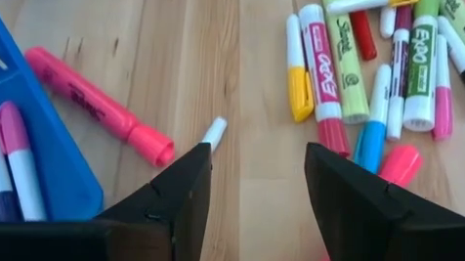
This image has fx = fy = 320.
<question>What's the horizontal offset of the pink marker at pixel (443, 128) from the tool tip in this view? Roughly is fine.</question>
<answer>5 in to the right</answer>
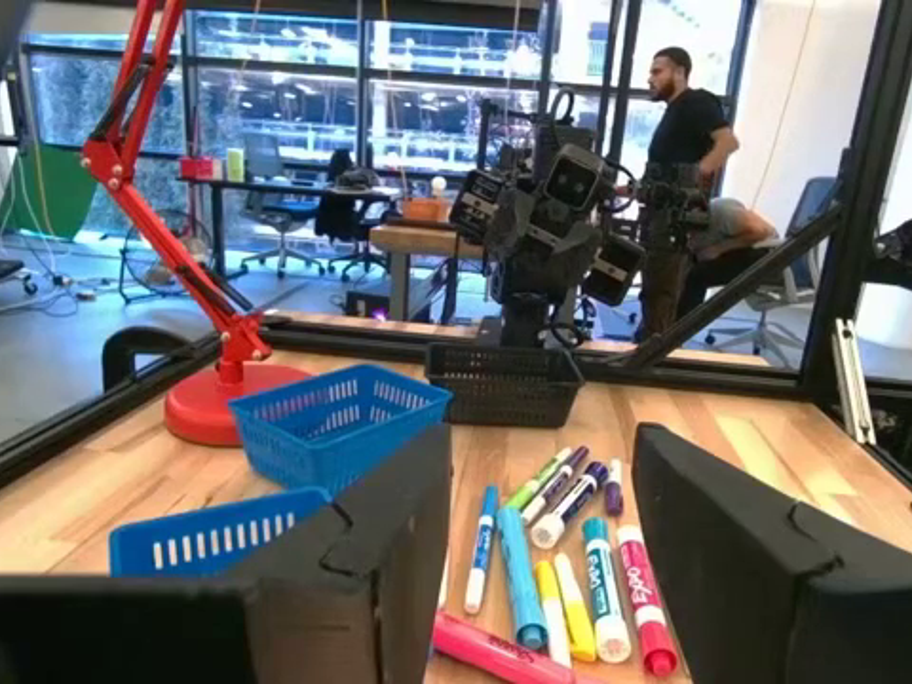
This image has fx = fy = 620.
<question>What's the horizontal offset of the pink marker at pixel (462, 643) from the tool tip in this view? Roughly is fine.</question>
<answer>1 in to the left</answer>
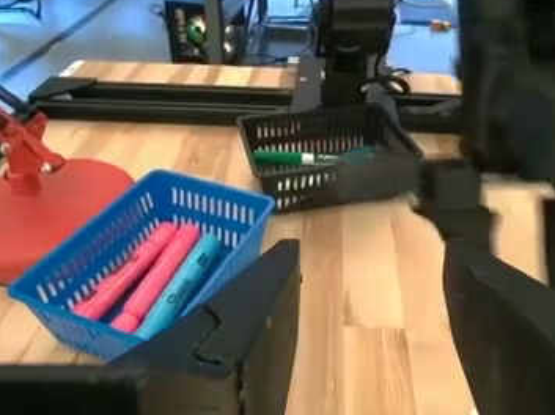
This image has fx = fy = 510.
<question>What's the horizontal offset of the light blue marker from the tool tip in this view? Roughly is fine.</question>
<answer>4 in to the left</answer>
